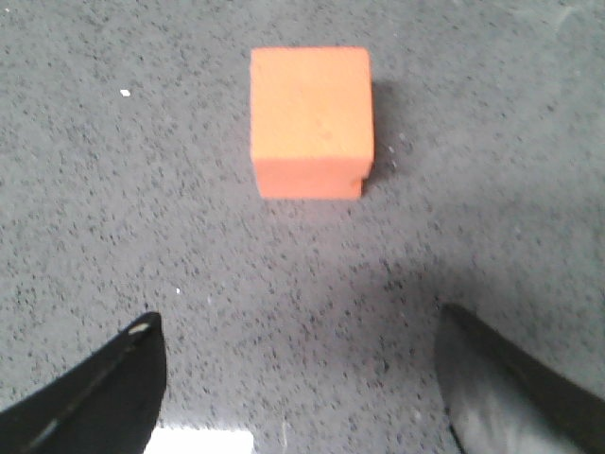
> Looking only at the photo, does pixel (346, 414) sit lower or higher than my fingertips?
lower
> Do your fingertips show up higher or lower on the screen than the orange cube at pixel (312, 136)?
lower
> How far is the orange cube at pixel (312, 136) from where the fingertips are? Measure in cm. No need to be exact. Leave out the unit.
12
